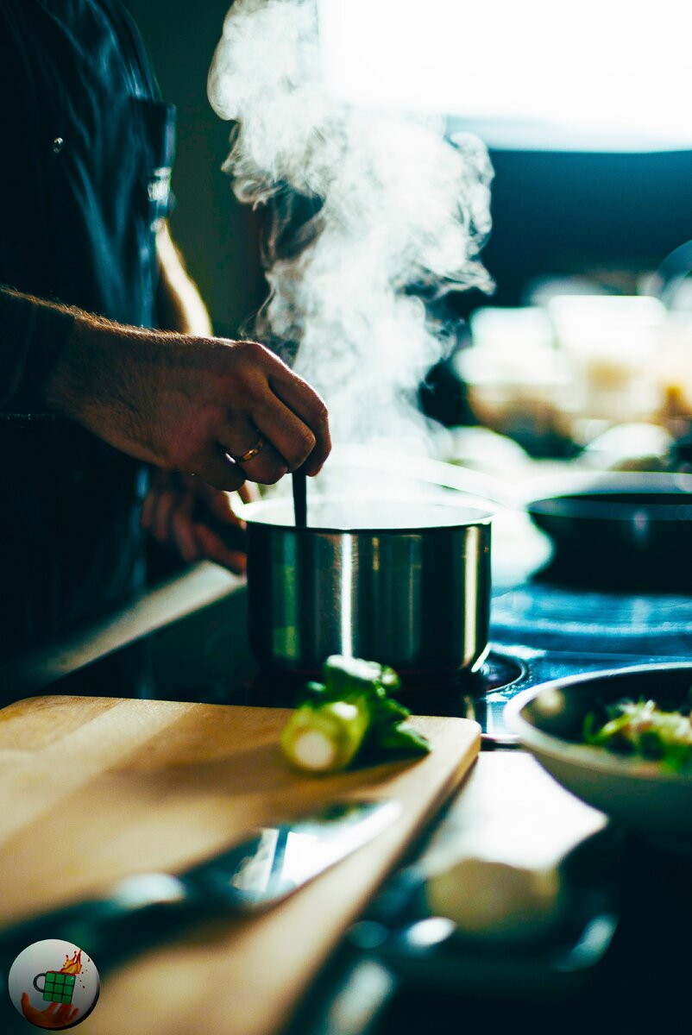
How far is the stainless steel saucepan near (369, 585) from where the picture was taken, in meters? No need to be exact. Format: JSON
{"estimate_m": 1.08}
